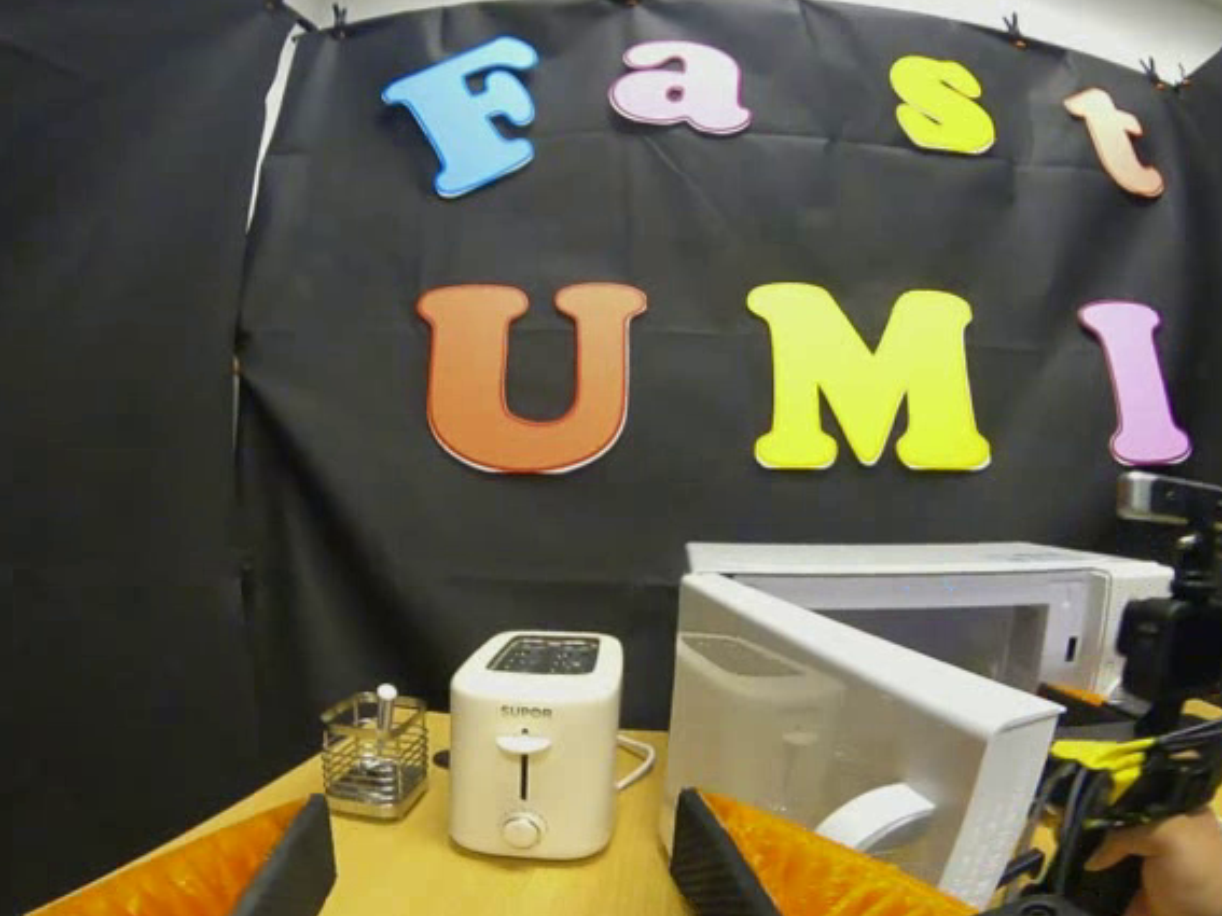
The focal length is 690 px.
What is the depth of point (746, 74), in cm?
87.9
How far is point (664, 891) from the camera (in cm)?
39.7
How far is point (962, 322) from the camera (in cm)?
80.6
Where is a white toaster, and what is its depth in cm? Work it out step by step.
Position in the image: (544, 675)
Edge pixels: (451, 741), (617, 747)
Size in the image = √((617 − 451)² + (747 − 741)²) = 166 px
Physical size ≈ 11.4 cm
Depth = focal length × physical size ÷ size in the image = 690 × 11.4 ÷ 166 = 47.4 cm
